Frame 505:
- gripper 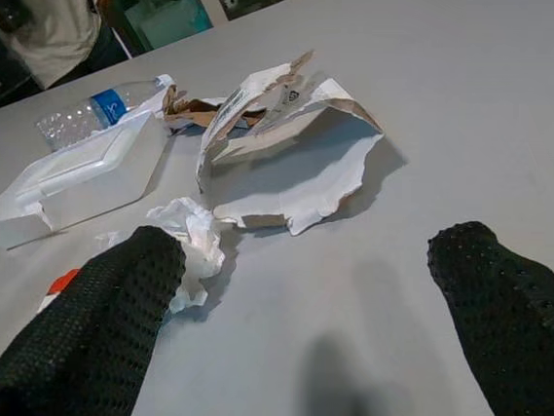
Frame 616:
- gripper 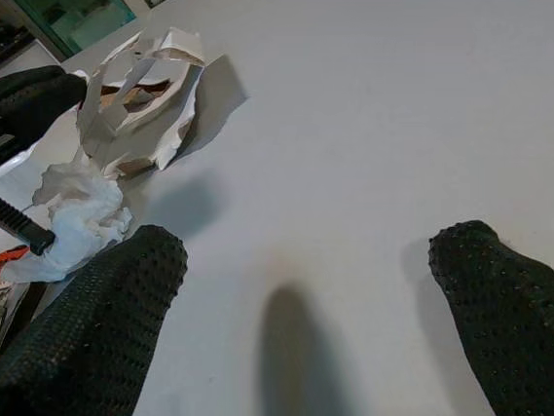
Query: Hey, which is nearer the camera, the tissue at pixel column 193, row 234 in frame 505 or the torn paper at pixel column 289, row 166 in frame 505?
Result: The tissue.
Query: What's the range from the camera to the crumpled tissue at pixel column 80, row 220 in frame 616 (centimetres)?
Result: About 20.4 centimetres.
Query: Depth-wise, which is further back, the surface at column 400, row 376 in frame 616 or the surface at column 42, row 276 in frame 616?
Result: The surface at column 42, row 276 in frame 616.
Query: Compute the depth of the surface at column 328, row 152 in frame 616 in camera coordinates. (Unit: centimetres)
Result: About 17.5 centimetres.
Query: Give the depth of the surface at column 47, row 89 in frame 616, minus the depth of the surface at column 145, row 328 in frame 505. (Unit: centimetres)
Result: 12.0 centimetres.
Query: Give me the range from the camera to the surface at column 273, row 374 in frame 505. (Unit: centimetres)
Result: About 16.1 centimetres.
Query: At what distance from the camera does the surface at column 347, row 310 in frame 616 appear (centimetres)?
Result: About 11.8 centimetres.
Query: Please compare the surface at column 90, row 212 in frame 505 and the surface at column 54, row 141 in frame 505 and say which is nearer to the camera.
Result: The surface at column 90, row 212 in frame 505.
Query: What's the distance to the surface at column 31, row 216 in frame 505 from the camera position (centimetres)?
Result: About 32.2 centimetres.
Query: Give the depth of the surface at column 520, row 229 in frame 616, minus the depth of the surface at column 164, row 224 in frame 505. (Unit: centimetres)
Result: -11.9 centimetres.
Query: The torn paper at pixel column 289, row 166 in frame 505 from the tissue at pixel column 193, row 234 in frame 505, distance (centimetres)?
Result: About 8.0 centimetres.
